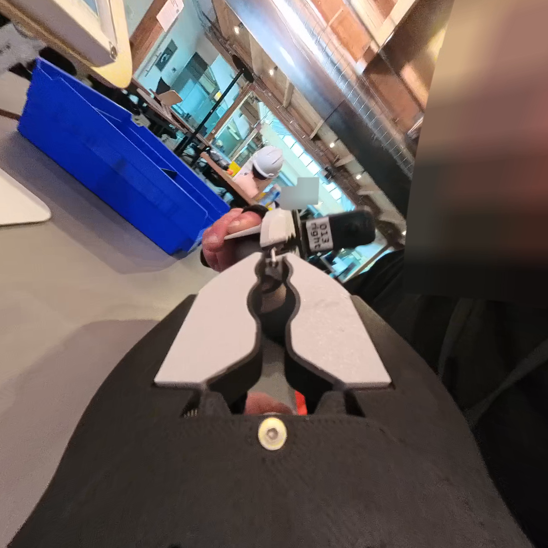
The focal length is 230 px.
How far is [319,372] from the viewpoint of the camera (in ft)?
0.21

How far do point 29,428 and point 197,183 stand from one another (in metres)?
0.50

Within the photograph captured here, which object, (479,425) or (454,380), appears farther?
(454,380)

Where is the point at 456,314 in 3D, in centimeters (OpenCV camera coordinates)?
(20.2, 4.5, 25.5)

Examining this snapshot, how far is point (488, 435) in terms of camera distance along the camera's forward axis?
0.18 metres

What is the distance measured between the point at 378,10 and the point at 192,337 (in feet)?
15.12

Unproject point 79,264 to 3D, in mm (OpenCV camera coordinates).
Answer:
(-203, -10, 240)

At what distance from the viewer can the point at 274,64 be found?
4970 mm

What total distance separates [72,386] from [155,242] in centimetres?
26.0

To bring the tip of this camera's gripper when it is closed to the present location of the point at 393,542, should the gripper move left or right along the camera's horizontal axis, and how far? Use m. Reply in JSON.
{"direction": "right", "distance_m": 0.019}

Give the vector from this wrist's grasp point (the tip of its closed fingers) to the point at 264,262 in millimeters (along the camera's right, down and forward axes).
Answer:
(-5, 4, -22)

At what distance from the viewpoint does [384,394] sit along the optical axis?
61 millimetres

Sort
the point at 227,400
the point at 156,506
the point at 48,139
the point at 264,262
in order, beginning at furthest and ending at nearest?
the point at 48,139 → the point at 264,262 → the point at 227,400 → the point at 156,506

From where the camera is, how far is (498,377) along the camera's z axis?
0.20 metres

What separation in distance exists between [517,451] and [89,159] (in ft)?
1.82

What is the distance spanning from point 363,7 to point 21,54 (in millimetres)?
4523

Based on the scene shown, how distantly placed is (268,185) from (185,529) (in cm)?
194.0

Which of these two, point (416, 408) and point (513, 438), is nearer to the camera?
point (416, 408)

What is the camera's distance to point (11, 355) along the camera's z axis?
5.87 inches

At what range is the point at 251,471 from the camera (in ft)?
0.14

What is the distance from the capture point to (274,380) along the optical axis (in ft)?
1.14

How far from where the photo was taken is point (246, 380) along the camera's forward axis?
0.07 m

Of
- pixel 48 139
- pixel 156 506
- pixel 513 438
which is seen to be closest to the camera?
pixel 156 506

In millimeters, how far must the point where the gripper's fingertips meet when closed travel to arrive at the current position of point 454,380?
217

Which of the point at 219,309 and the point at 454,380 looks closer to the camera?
the point at 219,309

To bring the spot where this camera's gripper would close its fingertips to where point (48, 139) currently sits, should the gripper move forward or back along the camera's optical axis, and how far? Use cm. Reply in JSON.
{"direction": "forward", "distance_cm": 18.4}

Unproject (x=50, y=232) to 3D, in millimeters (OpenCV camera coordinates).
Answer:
(-236, -44, 242)
